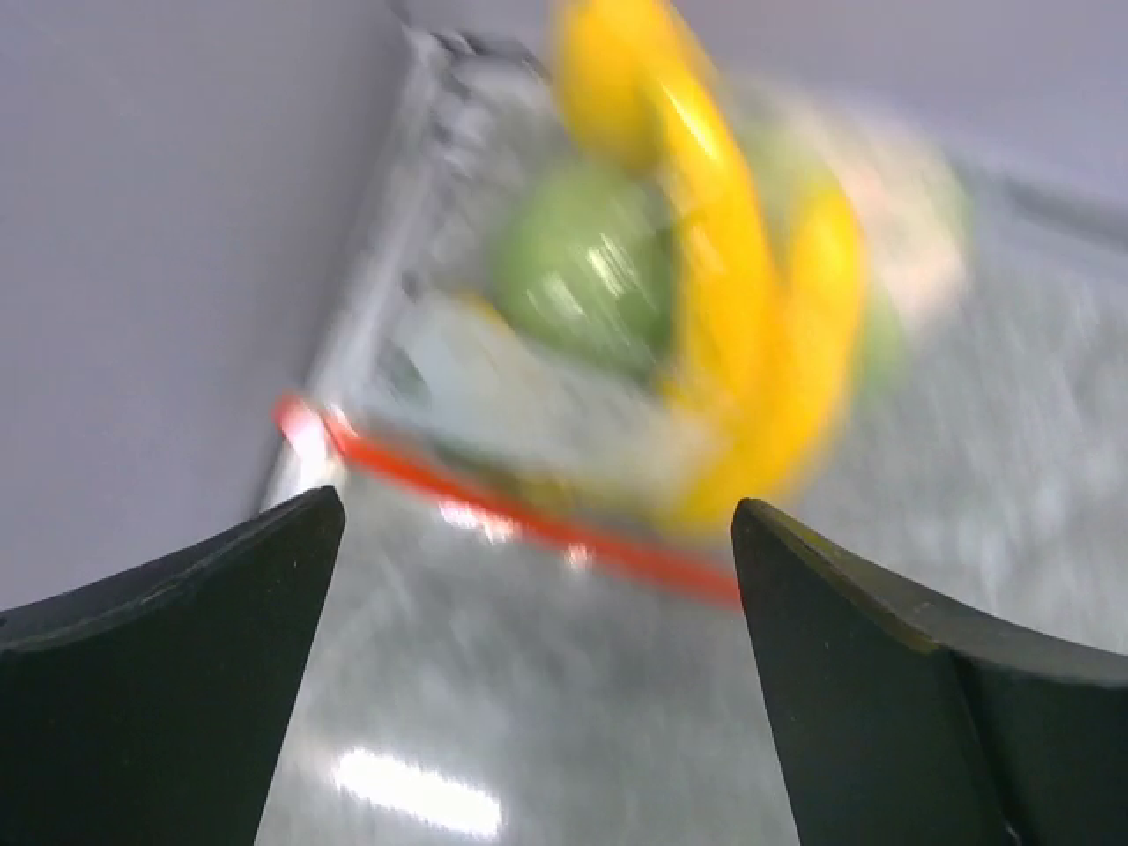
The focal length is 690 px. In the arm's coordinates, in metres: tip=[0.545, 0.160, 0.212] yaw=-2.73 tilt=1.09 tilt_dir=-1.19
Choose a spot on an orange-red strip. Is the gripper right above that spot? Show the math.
Orange-red strip: pixel (682, 573)
Spot straight below the gripper: (529, 545)
Error right in the picture ≈ 0.074 m
Error up in the picture ≈ -0.013 m
Picture right, in the arm's axes = (cos(yaw), sin(yaw)) = (cos(-2.73), sin(-2.73)) = (-0.916, -0.400)
Picture up, in the arm's axes = (-sin(yaw), cos(yaw)) = (0.400, -0.916)
Move = error right × picture right + error up × picture up = 0.074 × (-0.916, -0.400) + (-0.013) × (0.400, -0.916) = (-0.073, -0.018) m
Target = tip + move = (0.545, 0.160) + (-0.073, -0.018) = (0.472, 0.142) m
Length of the move = √((-0.073)² + (-0.018)²) = 0.075 m
Lined up (within 0.02 m)? 0.075 ≥ 0.02, so no
